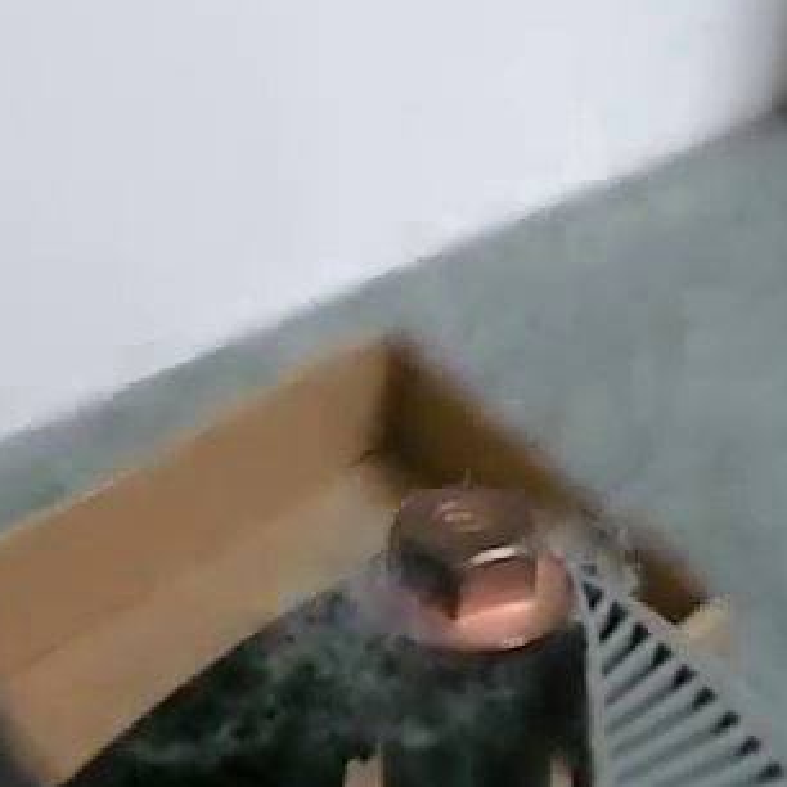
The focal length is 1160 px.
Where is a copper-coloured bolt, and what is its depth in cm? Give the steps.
Pixel: (489, 592)
Opposite edges: (443, 489), (514, 646)
Apparent span = √((514 − 443)² + (646 − 489)²) = 172 px
Real span ≈ 1.8 cm
Depth = focal length × real span / apparent span = 1160 × 1.8 / 172 = 12.1 cm
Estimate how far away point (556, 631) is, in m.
0.117
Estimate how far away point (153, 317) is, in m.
0.444
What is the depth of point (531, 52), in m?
0.473
